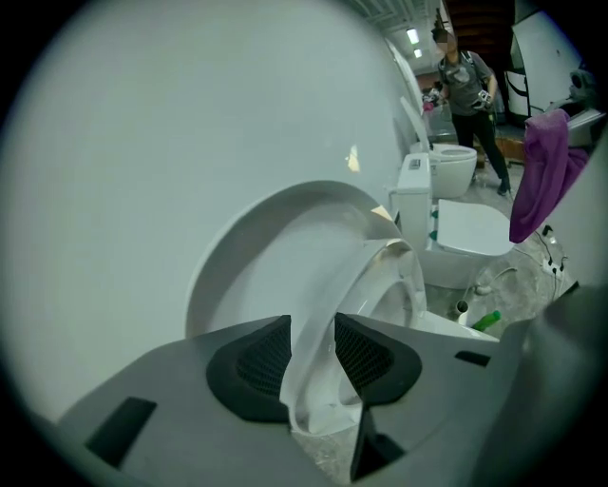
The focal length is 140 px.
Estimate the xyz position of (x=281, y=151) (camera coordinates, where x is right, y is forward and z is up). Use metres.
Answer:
(-0.097, 0.444, 0.315)

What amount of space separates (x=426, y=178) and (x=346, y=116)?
0.53 metres

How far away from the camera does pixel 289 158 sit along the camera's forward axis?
46.7cm

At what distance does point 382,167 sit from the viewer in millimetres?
882

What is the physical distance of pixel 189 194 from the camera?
29.5 cm

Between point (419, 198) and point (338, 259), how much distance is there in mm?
485

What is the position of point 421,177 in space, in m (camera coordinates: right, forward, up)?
(0.459, 0.476, 0.270)

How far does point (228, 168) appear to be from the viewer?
0.35 metres

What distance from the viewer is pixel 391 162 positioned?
0.99m

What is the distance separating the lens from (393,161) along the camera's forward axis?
39.85 inches

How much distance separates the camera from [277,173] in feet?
1.47

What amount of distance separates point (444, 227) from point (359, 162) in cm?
56.7

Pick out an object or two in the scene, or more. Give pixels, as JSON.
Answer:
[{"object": "person", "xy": [466, 80]}, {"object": "raised seat", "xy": [349, 285]}, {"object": "lid", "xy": [257, 256]}]

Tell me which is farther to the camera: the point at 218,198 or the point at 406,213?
the point at 406,213

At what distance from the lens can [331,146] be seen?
578mm

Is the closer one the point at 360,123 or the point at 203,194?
the point at 203,194

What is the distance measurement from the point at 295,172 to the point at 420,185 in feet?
1.55
